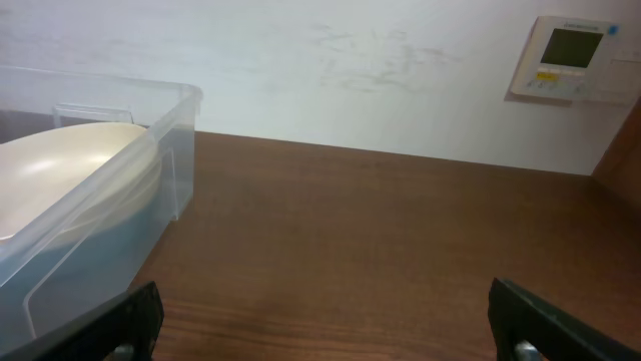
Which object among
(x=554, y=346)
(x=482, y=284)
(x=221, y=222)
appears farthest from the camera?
(x=221, y=222)

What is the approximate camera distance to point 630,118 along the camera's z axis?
578 mm

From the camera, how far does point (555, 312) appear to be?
0.068m

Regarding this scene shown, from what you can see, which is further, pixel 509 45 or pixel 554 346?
pixel 509 45

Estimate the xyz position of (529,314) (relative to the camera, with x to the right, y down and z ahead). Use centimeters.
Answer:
(4.8, 3.1, 7.3)

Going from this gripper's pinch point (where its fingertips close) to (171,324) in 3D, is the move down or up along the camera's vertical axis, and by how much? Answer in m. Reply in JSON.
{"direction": "down", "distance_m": 0.085}

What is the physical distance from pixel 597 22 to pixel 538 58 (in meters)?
0.090

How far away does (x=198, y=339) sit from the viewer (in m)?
0.259

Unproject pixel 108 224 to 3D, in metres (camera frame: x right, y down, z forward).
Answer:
(-0.156, 0.033, 0.242)

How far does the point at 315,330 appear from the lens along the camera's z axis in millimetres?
279

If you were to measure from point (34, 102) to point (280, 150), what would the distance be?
34.5 centimetres

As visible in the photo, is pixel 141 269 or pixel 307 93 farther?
pixel 307 93

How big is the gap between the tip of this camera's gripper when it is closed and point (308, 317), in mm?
213

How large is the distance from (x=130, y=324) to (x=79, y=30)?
651 mm

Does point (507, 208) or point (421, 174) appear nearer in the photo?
point (507, 208)

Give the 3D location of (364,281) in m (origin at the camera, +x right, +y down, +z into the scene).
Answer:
(0.048, 0.104, 0.333)

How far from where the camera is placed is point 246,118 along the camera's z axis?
61.0 centimetres

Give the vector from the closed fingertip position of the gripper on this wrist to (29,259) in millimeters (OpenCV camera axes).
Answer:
(-133, 2, 54)

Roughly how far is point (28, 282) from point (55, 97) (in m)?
0.342

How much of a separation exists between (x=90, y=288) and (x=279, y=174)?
0.309 m

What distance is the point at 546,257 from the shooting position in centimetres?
40.1

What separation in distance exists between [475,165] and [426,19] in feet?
0.930

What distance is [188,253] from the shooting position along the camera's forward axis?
34.0 cm

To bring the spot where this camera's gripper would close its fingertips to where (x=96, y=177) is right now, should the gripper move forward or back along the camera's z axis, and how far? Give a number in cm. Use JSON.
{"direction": "forward", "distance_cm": 10.9}

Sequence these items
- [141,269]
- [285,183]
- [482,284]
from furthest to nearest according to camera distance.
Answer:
1. [285,183]
2. [482,284]
3. [141,269]

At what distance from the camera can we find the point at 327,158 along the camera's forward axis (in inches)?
22.64

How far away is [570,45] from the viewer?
20.56 inches
